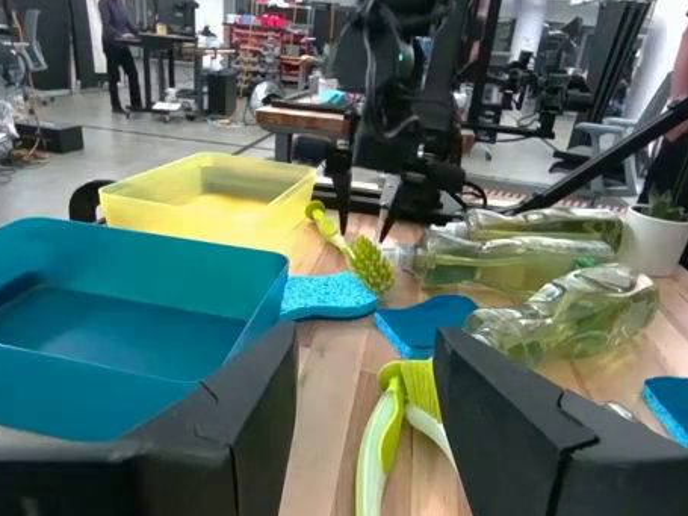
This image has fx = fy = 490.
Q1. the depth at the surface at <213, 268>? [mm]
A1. Somewhere near 401 millimetres.

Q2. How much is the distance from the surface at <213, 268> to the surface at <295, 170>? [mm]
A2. Close to 383 millimetres.

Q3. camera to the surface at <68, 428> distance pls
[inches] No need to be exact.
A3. Around 11 inches.

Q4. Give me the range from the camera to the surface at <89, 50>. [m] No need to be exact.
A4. Roughly 4.46 metres.

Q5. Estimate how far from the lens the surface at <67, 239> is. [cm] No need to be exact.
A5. Its depth is about 42 centimetres.

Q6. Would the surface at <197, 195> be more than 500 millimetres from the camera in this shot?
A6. yes

